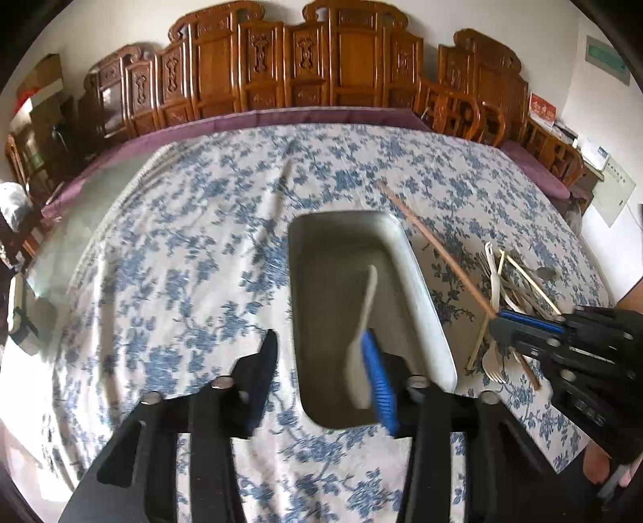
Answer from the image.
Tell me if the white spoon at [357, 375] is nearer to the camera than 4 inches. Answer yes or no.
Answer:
No
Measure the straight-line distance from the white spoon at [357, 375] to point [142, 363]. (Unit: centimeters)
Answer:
22.9
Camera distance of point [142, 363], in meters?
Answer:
0.205
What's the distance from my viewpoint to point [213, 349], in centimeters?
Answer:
22.3
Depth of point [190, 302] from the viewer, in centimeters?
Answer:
25.3
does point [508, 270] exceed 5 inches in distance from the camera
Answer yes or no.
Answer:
Yes
